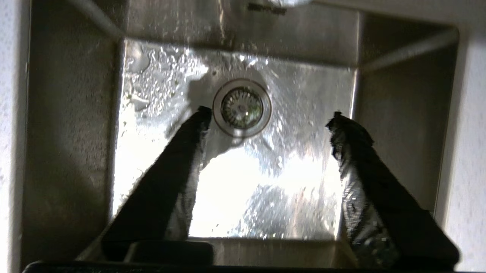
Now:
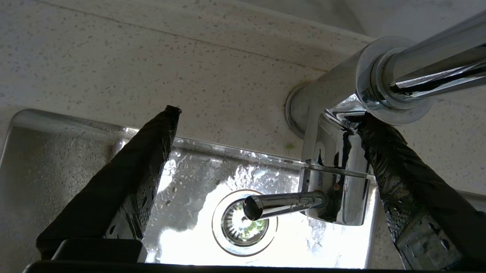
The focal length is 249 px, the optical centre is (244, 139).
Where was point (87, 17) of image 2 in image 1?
out of view
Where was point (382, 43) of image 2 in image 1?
out of view
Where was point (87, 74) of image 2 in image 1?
out of view
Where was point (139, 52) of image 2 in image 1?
out of view
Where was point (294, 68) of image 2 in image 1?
out of view
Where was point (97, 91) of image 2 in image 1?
out of view
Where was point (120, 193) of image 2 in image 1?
on the gripper
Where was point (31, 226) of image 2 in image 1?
[60, 84]
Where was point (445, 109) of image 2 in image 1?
out of view
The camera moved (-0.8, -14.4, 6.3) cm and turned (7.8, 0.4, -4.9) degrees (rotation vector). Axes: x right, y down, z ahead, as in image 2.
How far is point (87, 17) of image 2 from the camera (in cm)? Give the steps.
Match in image 1: out of view, so can't triangulate
Estimated depth ≈ 22.5 cm
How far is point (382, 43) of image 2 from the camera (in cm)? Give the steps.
Match in image 1: out of view, so can't triangulate
Estimated depth ≈ 13.3 cm
